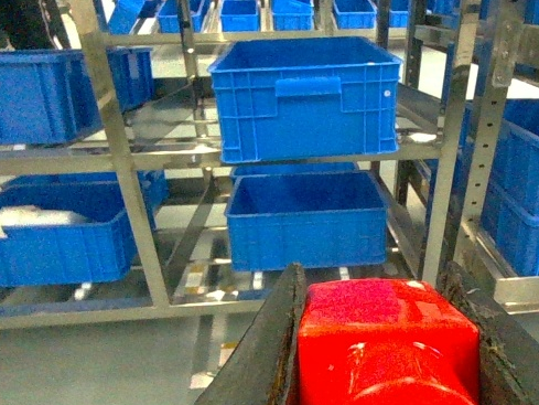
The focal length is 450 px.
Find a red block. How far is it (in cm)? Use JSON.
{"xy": [389, 354], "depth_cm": 7.3}
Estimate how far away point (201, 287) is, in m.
1.483
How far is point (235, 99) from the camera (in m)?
0.724
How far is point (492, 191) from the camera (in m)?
1.116
